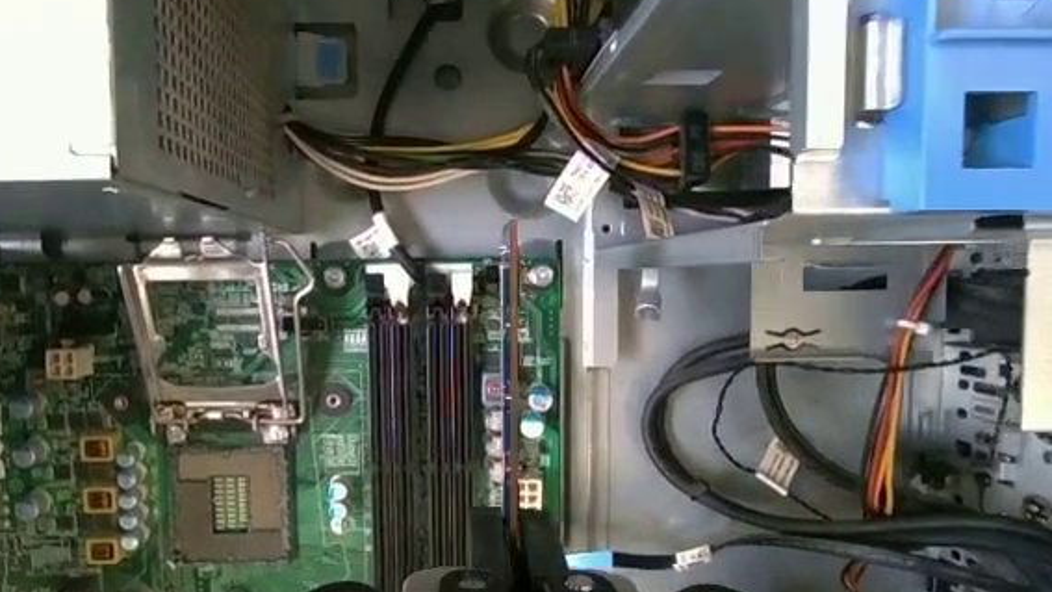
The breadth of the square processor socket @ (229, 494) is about 3.9 centimetres.
